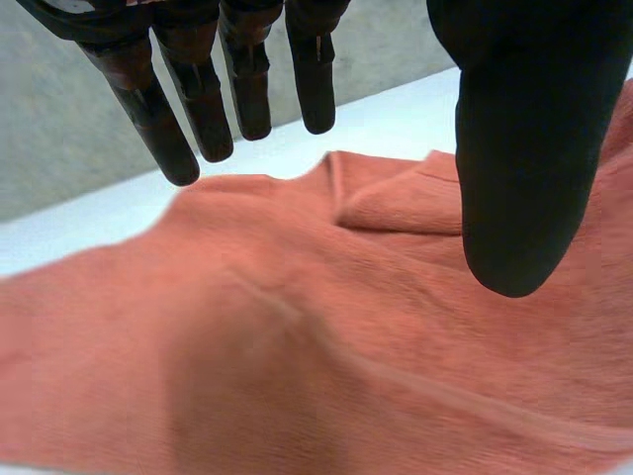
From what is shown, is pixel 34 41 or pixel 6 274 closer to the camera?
pixel 6 274

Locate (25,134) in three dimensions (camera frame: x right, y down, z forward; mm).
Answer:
(-435, -159, 573)

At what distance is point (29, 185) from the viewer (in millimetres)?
600

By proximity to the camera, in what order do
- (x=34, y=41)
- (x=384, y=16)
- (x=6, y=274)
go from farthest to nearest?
(x=384, y=16), (x=34, y=41), (x=6, y=274)

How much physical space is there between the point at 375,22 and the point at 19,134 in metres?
0.63

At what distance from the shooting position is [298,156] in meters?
0.54

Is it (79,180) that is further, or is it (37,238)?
(79,180)

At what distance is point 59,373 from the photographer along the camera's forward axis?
264mm

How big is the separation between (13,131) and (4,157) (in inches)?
1.69

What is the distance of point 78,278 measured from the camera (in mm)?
366

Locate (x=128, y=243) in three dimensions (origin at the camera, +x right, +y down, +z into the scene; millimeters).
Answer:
(-196, 3, 400)

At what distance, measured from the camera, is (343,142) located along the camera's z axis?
554mm

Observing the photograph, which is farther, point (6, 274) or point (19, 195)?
point (19, 195)

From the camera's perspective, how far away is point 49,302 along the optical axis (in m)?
0.34

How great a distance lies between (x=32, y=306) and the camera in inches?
13.66

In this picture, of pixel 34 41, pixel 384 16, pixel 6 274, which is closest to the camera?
pixel 6 274

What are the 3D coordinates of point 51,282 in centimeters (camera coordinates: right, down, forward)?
(-25.7, 4.0, 37.2)

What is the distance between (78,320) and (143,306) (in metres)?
0.06

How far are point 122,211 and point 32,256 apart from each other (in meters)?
0.11

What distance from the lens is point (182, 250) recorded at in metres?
0.36

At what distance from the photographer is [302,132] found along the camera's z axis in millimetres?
660

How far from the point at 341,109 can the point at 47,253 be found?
53.6 cm

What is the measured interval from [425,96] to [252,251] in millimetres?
505
